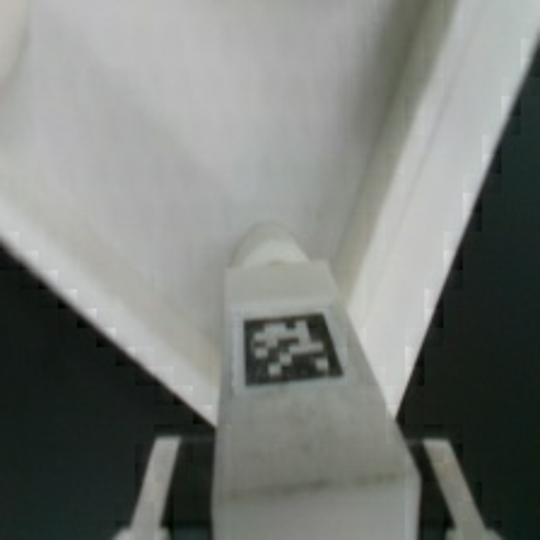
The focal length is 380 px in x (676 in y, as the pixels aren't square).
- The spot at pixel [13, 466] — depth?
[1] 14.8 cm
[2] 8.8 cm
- [1] 14.8 cm
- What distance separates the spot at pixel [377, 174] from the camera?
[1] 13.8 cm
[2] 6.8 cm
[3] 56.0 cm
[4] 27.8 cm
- [1] 13.8 cm
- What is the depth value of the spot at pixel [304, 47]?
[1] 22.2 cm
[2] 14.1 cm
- [2] 14.1 cm
